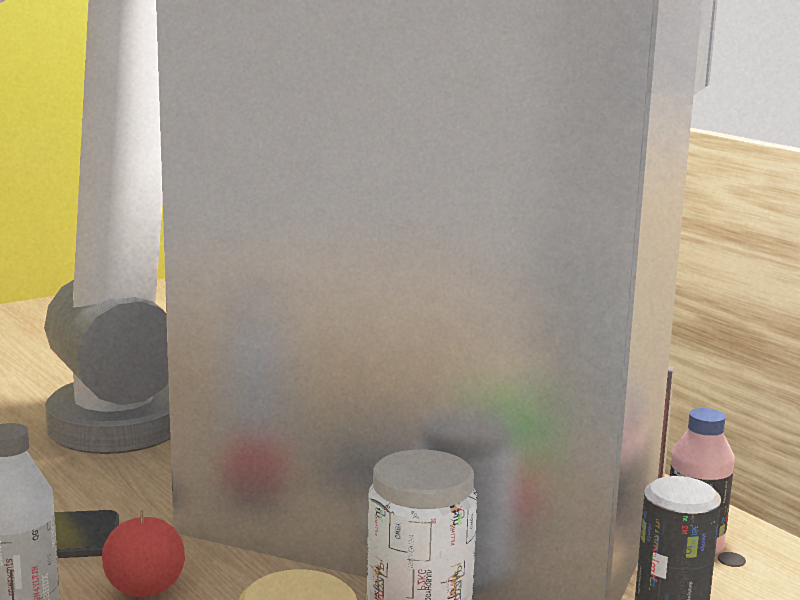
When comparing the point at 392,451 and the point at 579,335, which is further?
the point at 392,451

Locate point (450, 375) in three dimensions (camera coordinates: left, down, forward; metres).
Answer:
(-0.038, 0.057, 0.930)

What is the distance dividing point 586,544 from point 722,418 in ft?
0.641

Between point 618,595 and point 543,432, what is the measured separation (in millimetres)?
160

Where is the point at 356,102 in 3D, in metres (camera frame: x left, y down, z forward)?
(0.032, -0.144, 0.901)

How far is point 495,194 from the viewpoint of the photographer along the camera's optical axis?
87.8cm

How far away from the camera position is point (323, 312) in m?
0.958

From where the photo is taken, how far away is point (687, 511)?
84.9 cm

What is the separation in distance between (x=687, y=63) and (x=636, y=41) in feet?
0.465

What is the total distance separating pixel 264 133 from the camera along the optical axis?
3.072 ft

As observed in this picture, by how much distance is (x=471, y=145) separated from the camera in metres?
0.875

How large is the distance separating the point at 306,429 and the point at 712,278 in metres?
0.690

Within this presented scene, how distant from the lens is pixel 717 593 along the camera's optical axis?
0.998 metres

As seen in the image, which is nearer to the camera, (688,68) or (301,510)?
(688,68)

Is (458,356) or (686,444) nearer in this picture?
(458,356)

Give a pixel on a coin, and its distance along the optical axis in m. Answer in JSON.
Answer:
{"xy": [731, 559], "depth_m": 1.048}

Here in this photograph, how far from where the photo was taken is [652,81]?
0.820 meters

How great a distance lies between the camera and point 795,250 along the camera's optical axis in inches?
54.76
